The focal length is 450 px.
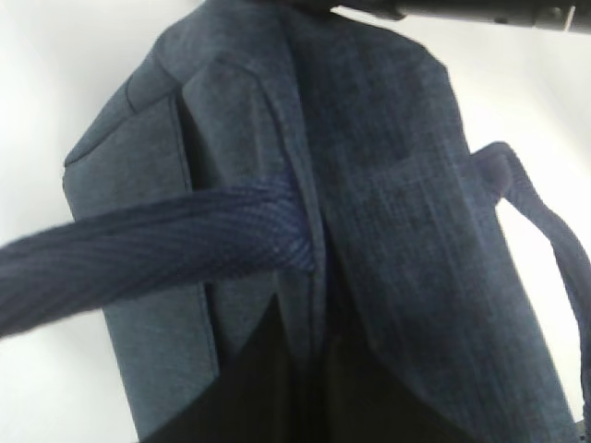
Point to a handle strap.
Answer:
[166, 245]

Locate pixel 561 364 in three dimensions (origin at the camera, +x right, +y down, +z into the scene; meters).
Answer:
(0.209, 0.124, 0.360)

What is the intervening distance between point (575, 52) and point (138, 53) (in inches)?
13.34

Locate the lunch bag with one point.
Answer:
(388,213)

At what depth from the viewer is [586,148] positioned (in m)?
0.371

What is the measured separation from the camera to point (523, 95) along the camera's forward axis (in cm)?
35.0

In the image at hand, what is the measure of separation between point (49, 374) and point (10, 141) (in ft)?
0.391

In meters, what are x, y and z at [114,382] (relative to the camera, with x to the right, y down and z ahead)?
(-0.096, 0.093, 0.243)

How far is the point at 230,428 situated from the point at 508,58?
0.360 m

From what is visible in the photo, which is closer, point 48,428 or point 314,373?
point 314,373

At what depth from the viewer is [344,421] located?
0.066 metres

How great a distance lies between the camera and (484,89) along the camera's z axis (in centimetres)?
33.7

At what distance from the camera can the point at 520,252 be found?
1.132 feet

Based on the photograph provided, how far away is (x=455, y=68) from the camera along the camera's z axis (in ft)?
1.083

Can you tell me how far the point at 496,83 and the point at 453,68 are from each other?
0.038 meters

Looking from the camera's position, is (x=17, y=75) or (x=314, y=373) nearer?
(x=314, y=373)

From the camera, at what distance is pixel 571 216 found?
1.192 ft

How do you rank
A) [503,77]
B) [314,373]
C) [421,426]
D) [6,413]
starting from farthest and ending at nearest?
[503,77]
[6,413]
[314,373]
[421,426]

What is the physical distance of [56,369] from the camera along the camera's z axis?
0.234 meters
